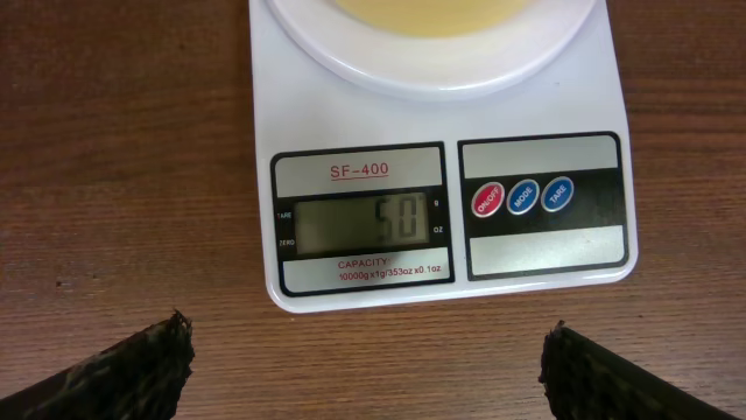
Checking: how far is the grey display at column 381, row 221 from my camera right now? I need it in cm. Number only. 14.9
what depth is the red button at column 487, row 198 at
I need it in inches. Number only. 6.0
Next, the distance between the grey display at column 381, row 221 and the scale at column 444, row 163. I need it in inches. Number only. 1.3
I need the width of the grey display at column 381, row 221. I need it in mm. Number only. 19
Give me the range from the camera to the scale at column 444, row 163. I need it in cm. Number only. 15.1
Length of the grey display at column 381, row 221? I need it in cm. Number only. 5.2
